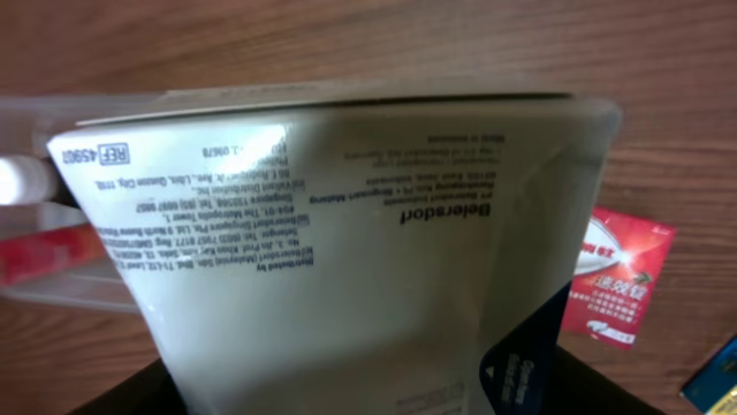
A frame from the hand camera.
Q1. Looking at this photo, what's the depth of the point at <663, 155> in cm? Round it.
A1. 26

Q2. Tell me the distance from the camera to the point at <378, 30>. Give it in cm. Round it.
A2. 28

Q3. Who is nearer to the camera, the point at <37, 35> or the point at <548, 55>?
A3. point at <548, 55>

